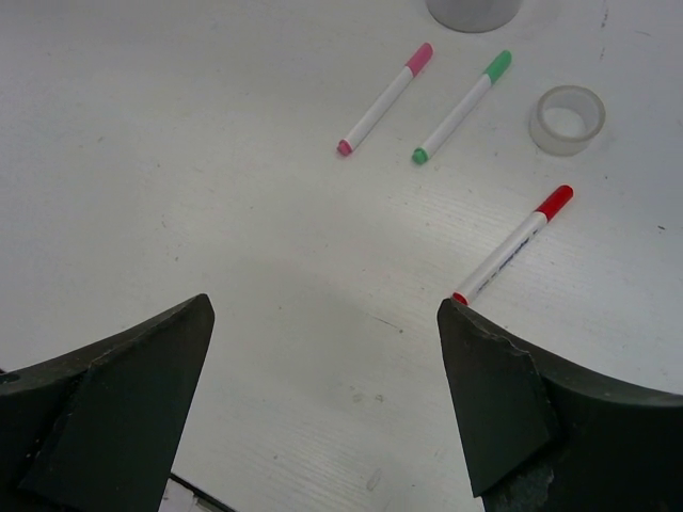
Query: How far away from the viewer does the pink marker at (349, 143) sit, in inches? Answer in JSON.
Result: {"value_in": 13.1}
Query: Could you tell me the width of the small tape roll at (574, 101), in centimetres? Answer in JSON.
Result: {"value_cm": 5.5}
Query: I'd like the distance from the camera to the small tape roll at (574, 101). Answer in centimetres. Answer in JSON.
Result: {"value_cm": 32.2}
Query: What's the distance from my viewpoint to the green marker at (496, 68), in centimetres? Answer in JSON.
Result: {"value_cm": 33.9}
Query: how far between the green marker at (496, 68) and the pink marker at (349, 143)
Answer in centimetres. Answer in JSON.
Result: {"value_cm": 13.7}
